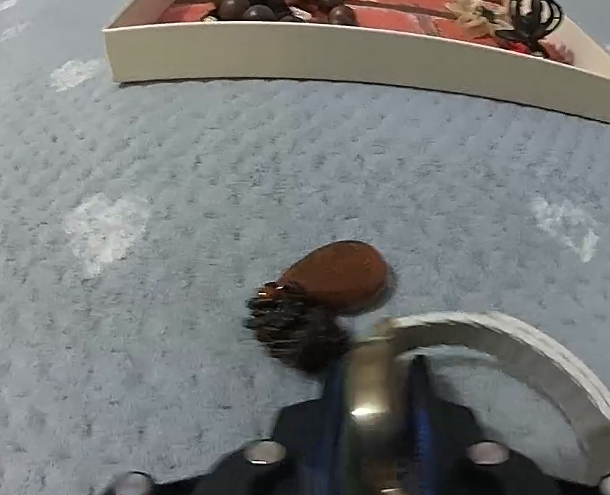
1. Does the gap between the lens and the point at (x=211, y=163) exceed 10 cm?
A: Yes B: No
A
2. Does the gap between the lens and the point at (x=311, y=137) exceed 40 cm?
A: Yes B: No
B
3. Does the gap between the lens and the point at (x=161, y=392) exceed 20 cm?
A: No B: Yes
A
